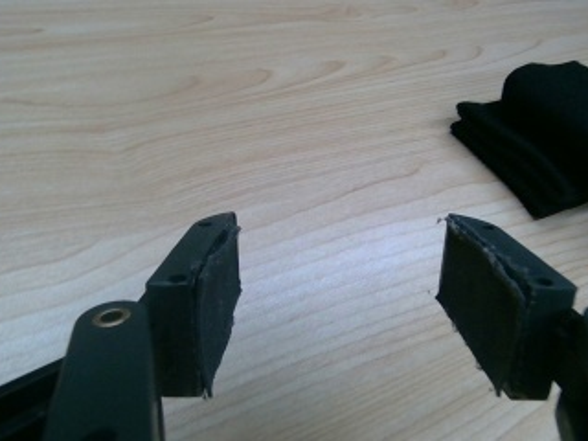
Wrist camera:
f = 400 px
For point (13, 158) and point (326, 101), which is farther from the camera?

Point (326, 101), it's more distant.

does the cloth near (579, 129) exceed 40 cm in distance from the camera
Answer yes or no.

No.

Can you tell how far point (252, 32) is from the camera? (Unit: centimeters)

Roughly 26.0 cm from the viewpoint.

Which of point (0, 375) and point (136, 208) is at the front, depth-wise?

Point (0, 375) sits closer.

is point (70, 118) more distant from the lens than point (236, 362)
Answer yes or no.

Yes.

